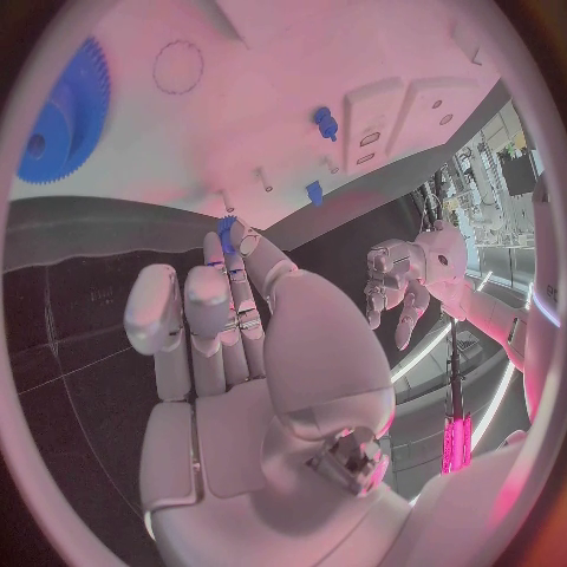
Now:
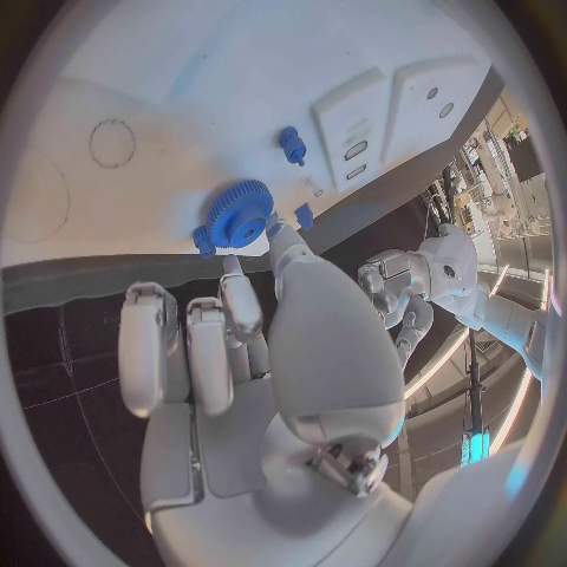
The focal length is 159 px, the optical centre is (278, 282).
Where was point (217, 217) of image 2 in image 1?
moved
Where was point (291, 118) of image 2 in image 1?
[327, 100]
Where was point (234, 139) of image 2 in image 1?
[281, 105]
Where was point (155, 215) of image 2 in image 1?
[187, 162]
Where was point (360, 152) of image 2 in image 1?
[372, 142]
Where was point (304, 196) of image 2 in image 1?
[319, 172]
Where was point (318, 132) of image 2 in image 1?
[344, 118]
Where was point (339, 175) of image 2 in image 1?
[352, 158]
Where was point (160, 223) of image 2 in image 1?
[188, 173]
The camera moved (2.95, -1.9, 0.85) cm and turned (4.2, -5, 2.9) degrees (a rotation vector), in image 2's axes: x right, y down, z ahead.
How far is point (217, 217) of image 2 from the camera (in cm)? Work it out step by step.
Match in image 1: it moved, so can't triangulate
Depth by eye ≈ 10.9 cm
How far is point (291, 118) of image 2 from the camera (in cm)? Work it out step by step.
Match in image 1: (327, 100)
Lens distortion: too large to triangulate
Depth by eye ≈ 7.7 cm
